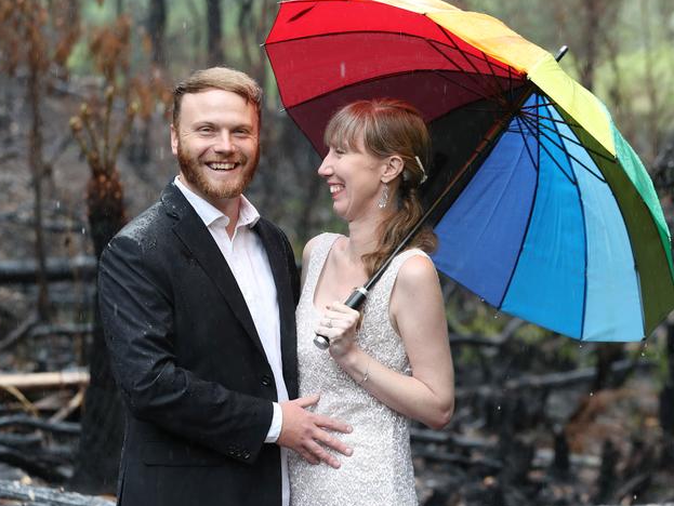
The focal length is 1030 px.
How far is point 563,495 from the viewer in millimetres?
8010

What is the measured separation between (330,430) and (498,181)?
120 centimetres

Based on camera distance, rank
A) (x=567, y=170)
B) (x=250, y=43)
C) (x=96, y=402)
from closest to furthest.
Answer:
(x=567, y=170) < (x=96, y=402) < (x=250, y=43)

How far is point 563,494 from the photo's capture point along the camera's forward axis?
8.03m

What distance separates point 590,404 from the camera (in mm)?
9857

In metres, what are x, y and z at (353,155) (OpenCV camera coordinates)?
(0.05, -0.31, 3.31)

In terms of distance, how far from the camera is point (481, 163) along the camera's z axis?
3895 mm

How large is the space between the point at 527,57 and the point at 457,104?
0.77 m

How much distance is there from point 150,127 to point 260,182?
2.50 m

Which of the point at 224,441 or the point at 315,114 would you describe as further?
the point at 315,114

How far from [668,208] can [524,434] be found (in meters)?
2.63

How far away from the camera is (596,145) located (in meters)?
3.47

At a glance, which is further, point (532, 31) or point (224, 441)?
point (532, 31)

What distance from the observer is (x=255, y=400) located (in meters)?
3.11

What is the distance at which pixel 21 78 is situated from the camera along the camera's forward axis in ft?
48.5

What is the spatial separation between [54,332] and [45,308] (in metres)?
0.36

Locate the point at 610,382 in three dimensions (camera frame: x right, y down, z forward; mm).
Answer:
(2778, 1312, 10475)

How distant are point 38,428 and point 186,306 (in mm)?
4587

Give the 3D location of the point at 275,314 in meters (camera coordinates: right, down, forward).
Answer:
(-0.20, 0.20, 3.40)

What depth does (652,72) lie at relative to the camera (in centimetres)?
1453

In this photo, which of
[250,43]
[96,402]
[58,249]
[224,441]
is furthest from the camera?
[250,43]

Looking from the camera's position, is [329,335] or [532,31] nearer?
[329,335]

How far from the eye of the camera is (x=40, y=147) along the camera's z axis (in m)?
10.6
